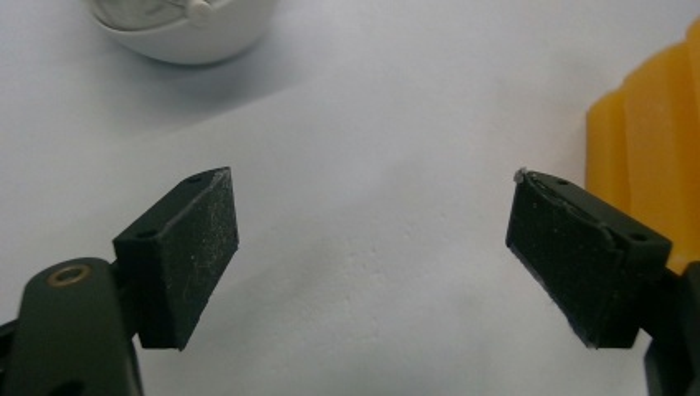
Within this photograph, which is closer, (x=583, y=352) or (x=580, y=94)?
(x=583, y=352)

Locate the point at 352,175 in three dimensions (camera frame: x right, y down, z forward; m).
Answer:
(0.001, -0.010, 0.164)

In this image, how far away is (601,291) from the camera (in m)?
0.072

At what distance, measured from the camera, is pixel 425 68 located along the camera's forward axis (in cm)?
19.9

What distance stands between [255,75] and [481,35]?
137 millimetres

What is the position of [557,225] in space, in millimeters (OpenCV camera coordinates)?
(49, 6, 84)

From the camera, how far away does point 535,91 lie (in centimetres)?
20.3

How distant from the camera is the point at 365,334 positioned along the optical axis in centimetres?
13.4

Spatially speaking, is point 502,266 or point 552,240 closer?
point 552,240

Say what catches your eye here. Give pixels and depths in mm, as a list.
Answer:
- white dish [185, 32]: 140 mm
- orange block [647, 149]: 150 mm

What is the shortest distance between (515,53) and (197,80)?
181mm

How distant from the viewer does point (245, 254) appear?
0.469ft

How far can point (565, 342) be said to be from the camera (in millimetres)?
142

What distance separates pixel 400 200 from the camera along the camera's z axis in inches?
6.33

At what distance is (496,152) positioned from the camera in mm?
180

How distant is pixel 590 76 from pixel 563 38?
31 mm

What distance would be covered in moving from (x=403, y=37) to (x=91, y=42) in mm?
165

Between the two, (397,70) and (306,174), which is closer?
(306,174)
